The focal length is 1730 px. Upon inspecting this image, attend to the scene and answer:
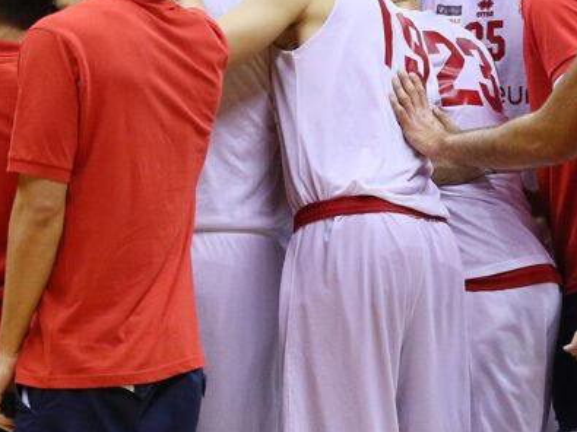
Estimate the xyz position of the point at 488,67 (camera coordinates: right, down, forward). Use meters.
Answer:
(0.52, -0.38, 4.44)

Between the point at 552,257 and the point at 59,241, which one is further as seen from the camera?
the point at 552,257

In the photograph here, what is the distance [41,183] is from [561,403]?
1599 mm

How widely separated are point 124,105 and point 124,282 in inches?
13.9

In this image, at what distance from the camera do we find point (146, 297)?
3.52 m

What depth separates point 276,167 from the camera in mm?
4186

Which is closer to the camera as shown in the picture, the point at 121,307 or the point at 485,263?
the point at 121,307

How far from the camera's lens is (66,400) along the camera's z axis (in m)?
3.46

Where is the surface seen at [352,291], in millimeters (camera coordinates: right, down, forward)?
(145, 170, 3910)

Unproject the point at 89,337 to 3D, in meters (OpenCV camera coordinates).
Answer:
(-0.39, 0.24, 3.46)

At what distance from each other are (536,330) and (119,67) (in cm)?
137

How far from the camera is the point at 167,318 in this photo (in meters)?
3.55

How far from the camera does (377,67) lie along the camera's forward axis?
160 inches

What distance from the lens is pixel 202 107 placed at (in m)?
3.61

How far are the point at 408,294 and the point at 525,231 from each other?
52 centimetres

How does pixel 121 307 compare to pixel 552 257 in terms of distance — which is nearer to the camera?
pixel 121 307

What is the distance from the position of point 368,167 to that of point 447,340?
0.45 m

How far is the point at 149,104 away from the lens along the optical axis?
3491mm

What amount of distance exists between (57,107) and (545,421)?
161 cm

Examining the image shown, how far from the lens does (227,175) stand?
4097mm

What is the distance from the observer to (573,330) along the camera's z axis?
4327 mm
